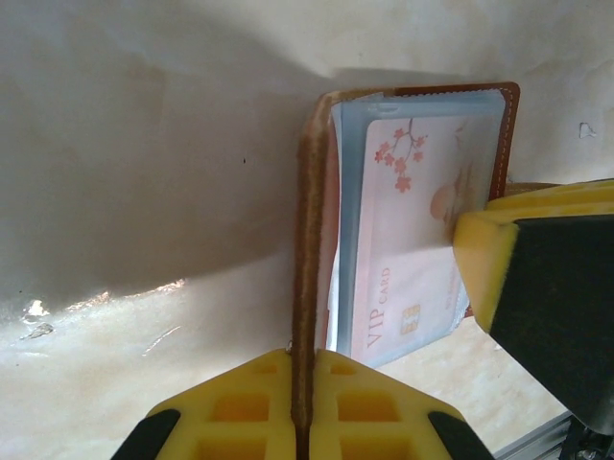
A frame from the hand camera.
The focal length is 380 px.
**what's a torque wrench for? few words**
tightening fasteners to a set torque

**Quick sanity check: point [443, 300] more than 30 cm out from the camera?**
No

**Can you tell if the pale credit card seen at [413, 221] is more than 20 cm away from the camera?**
No

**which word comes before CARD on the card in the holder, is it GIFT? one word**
VIP

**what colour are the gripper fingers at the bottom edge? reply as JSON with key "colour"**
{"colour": "yellow"}

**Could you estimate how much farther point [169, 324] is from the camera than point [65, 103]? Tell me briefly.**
Point [169, 324] is 3.1 cm farther back.

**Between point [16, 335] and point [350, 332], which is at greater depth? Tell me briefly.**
It's point [350, 332].

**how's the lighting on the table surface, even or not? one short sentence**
It's uneven, with a broad shadow on the left and bright glare spots below it.

